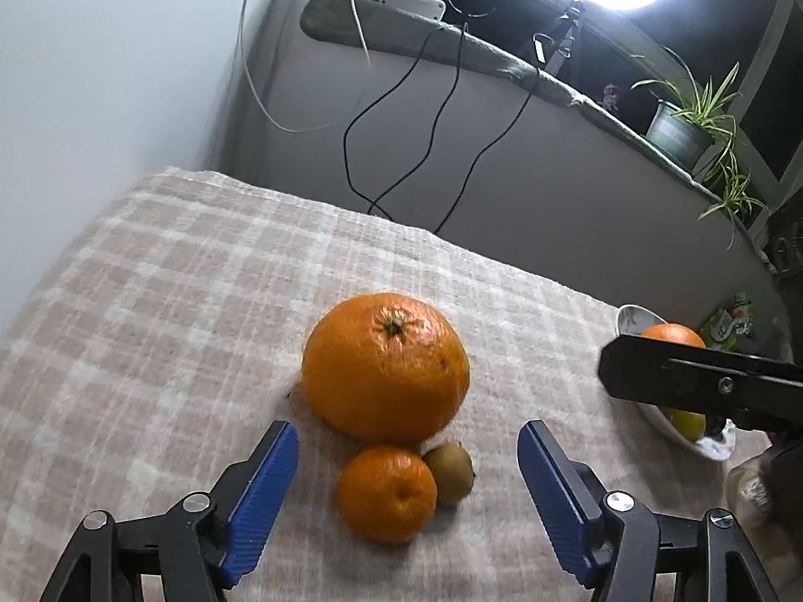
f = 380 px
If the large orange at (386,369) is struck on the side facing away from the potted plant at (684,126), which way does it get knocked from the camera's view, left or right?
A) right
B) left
A) right
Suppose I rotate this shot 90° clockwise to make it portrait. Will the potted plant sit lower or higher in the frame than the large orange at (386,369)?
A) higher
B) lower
B) lower
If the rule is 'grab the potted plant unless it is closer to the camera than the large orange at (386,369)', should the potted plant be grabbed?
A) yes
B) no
A) yes
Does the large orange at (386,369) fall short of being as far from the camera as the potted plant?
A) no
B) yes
B) yes
